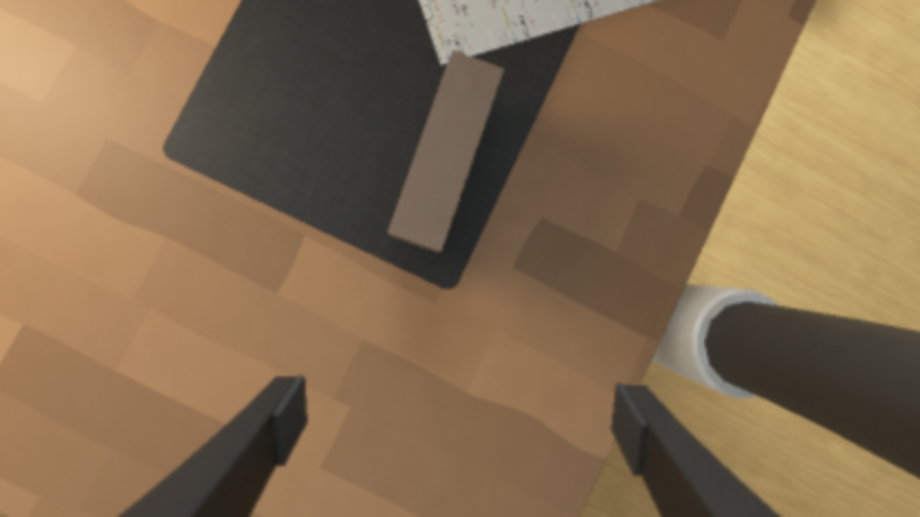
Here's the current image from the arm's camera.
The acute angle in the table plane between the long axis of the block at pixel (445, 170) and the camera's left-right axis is 71°.
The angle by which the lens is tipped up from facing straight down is 5°.
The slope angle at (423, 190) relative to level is 0°.
